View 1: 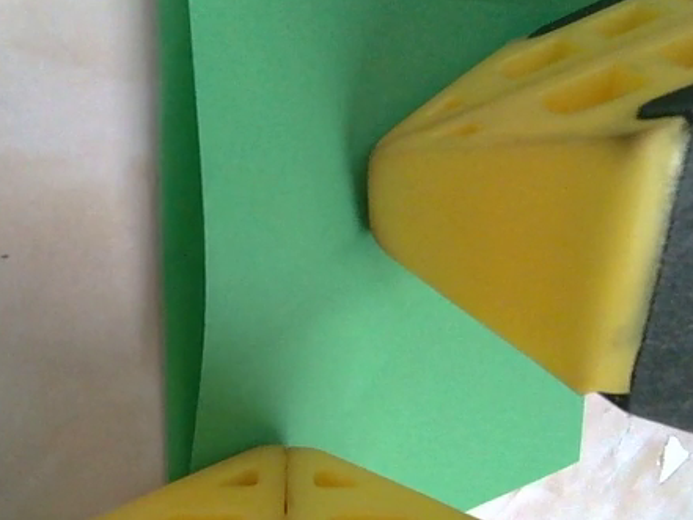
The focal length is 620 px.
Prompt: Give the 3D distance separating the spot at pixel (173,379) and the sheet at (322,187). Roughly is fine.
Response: 34 mm

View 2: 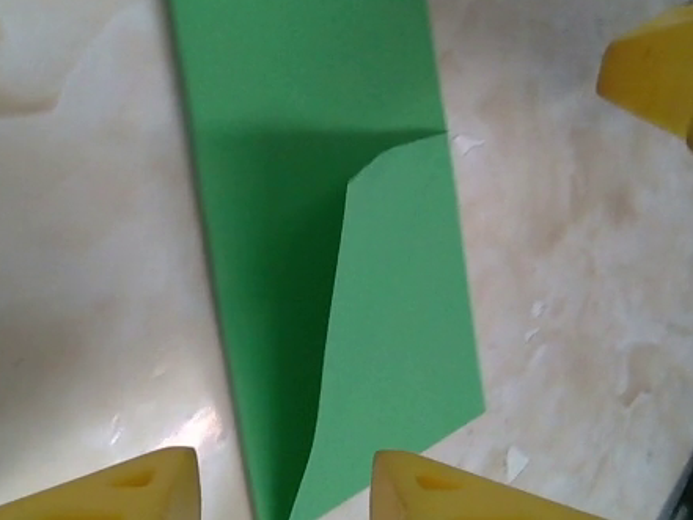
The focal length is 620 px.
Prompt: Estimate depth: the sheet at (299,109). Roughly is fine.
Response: 161 mm

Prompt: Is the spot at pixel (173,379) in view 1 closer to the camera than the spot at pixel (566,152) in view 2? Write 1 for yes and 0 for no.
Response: 1

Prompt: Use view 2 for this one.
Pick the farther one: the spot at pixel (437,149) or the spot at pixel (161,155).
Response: the spot at pixel (437,149)

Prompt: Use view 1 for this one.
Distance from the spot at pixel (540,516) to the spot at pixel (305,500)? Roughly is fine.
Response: 89 mm

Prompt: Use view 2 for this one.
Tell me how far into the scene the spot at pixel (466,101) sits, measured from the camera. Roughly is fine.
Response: 212 mm

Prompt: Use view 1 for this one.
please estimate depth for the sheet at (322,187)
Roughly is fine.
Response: 90 mm

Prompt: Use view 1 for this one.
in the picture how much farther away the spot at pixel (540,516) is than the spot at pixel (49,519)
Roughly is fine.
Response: 69 mm

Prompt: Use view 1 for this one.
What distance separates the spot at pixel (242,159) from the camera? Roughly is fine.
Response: 82 mm

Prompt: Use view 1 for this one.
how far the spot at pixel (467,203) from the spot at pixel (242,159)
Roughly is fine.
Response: 30 mm

